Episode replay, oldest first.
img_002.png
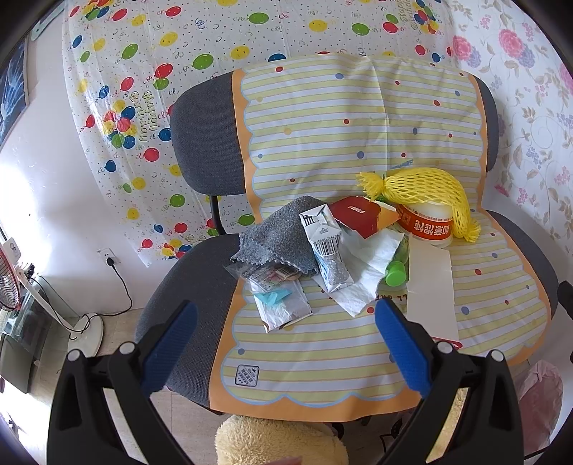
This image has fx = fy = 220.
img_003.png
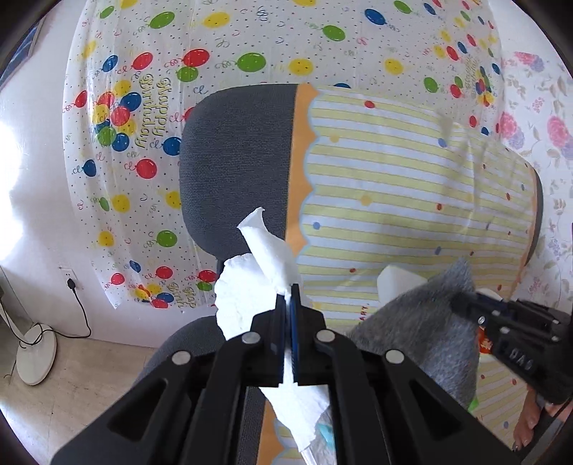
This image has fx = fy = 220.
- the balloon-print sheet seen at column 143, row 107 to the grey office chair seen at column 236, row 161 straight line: 26 cm
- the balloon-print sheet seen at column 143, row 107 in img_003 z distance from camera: 31 cm
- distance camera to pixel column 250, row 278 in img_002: 35 cm
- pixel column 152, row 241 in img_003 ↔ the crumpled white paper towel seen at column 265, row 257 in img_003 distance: 44 cm
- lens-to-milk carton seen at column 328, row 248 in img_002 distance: 25 cm
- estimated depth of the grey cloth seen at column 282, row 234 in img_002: 36 cm
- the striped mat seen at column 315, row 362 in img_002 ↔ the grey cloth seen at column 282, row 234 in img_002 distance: 20 cm
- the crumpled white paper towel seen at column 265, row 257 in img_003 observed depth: 13 cm
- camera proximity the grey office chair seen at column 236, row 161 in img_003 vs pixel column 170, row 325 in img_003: The grey office chair seen at column 236, row 161 in img_003
